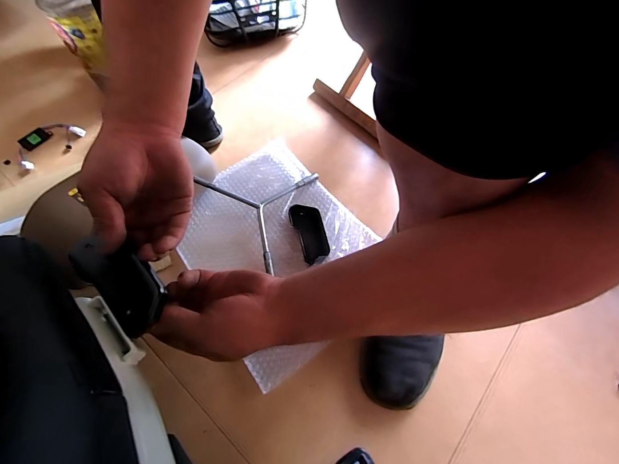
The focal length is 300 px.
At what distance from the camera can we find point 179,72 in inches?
11.95

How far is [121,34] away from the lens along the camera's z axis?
274 mm

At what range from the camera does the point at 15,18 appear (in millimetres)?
1105

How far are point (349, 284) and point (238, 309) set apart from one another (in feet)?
0.349

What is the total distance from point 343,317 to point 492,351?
0.325 meters

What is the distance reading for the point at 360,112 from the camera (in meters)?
0.654

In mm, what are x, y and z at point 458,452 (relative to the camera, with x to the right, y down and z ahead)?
(192, 284, 385)

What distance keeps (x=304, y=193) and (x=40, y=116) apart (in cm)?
70.0

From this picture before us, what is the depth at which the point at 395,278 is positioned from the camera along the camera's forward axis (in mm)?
228

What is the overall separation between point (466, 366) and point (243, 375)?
1.080ft

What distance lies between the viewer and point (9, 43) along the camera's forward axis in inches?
36.74

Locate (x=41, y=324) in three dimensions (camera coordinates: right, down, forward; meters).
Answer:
(-0.221, 0.077, 0.247)

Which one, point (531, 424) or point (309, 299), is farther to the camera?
point (531, 424)

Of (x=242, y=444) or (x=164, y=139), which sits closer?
(x=164, y=139)

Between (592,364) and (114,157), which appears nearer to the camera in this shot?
(114,157)

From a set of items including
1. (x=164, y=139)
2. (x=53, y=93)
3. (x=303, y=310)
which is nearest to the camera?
(x=303, y=310)

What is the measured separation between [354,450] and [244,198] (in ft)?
1.463

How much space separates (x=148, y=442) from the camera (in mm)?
206

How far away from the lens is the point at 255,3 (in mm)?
759

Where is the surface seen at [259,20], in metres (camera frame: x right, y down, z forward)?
(-0.129, -0.549, 0.775)

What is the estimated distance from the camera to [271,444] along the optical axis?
391mm

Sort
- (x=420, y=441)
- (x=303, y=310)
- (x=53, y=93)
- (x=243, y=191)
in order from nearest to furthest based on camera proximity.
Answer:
1. (x=303, y=310)
2. (x=420, y=441)
3. (x=243, y=191)
4. (x=53, y=93)

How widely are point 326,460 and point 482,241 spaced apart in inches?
13.78
